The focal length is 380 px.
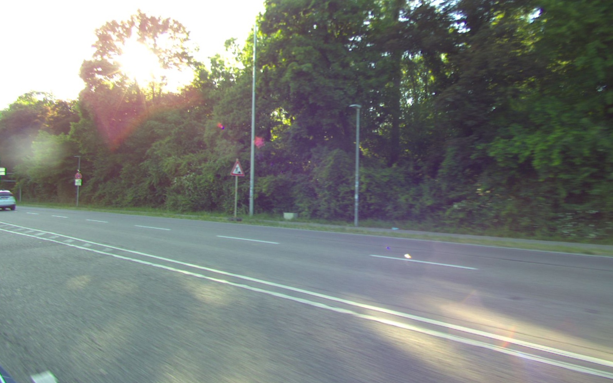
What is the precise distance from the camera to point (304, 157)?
21.5m

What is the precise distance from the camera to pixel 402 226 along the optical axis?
16.3 metres

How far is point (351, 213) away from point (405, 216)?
2738 mm

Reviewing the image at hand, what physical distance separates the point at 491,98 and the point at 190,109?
2860 centimetres

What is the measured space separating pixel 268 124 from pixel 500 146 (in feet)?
54.8

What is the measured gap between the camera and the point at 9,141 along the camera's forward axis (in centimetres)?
6203

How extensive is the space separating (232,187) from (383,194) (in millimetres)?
11092

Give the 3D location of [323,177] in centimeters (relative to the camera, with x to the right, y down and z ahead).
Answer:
(85, -70, 1932)

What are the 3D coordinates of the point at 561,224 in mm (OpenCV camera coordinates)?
(8329, 1044, 12616)

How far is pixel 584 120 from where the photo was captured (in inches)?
470

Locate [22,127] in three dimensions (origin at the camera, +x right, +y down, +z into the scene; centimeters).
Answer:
(-4910, -1074, 6562)

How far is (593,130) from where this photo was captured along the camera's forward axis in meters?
12.1

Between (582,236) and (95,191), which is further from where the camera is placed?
(95,191)

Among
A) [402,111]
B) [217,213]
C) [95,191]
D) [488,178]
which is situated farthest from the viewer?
[95,191]

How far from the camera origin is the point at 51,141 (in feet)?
141

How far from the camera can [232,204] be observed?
79.7 ft

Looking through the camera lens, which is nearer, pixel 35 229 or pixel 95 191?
pixel 35 229

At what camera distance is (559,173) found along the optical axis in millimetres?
12966

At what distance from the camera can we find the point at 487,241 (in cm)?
1118

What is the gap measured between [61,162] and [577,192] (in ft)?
159

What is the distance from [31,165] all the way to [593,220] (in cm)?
6078

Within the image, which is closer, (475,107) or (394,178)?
(475,107)

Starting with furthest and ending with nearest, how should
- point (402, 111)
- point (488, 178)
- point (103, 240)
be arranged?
point (402, 111) → point (488, 178) → point (103, 240)
